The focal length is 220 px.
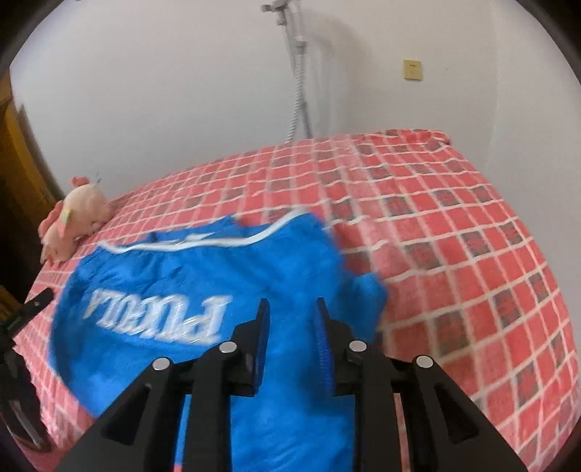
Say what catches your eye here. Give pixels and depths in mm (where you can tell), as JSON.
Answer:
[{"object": "plush toy", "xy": [80, 214]}, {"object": "bunched sleeve", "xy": [366, 293], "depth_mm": 178}, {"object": "grey crutch", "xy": [297, 72], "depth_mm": 533}, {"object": "bedspread", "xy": [454, 236], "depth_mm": 241}]

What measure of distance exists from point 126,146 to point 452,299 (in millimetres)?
1350

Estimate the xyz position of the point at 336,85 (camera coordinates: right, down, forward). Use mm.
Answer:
(185, -639, 696)

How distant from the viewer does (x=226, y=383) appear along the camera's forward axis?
0.203ft

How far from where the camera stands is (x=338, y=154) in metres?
0.446

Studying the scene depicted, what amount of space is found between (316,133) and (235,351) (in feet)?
3.140

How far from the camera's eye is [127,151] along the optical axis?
2.839ft

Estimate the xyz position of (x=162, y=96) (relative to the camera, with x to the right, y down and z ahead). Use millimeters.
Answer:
(-553, -657, 687)

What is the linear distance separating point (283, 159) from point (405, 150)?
28.5 centimetres

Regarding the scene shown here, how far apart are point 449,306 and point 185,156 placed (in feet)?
3.612

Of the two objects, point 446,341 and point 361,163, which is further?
point 361,163

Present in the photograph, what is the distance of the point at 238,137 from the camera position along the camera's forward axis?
0.852 meters

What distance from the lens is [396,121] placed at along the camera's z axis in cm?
76.8

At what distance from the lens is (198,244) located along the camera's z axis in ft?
0.830

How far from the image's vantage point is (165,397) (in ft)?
0.164

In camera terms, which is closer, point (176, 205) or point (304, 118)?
point (176, 205)

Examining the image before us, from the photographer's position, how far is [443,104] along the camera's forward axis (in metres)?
0.657

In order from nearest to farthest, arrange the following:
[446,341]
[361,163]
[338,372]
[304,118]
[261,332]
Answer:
[338,372], [261,332], [446,341], [361,163], [304,118]
